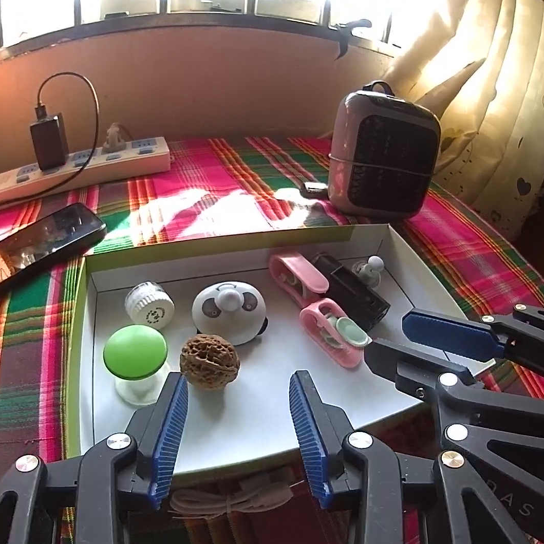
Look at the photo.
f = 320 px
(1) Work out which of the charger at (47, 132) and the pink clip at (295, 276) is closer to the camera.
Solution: the pink clip
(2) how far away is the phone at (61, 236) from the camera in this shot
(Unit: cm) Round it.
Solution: 25 cm
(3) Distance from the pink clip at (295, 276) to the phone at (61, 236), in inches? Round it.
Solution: 8 in
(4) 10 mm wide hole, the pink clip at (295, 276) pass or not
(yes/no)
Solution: no
